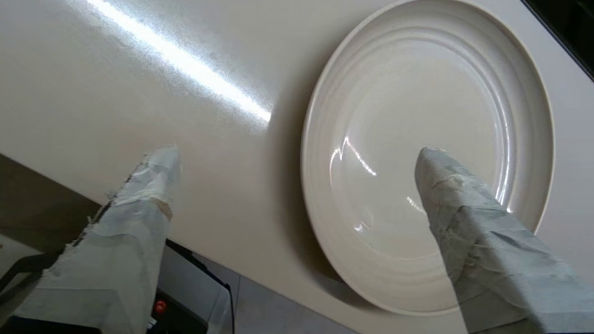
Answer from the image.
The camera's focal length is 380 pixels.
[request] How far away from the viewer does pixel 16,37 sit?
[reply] 17.3 cm
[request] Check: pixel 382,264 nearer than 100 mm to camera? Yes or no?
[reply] No
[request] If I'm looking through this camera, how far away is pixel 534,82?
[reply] 28.9 cm
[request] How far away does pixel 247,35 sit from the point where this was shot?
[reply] 22.0 cm
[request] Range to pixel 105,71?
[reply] 18.9 cm
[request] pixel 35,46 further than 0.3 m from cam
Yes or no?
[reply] No
